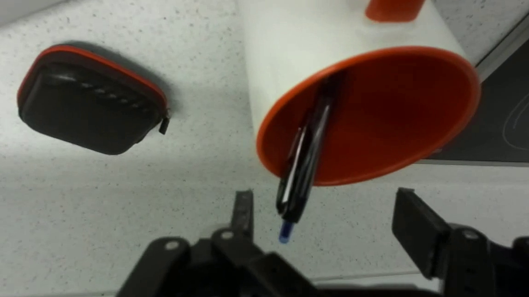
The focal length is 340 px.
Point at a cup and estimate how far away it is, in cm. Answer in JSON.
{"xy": [312, 41], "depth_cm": 10.6}
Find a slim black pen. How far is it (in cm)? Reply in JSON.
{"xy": [310, 168], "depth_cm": 14.4}
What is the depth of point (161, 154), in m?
0.296
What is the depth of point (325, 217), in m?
0.356
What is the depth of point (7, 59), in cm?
19.6
